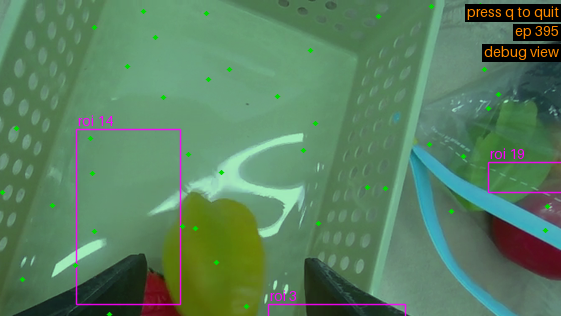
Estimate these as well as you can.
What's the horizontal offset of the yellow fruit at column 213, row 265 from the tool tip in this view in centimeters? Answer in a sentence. It comes to 0.6 centimetres left.
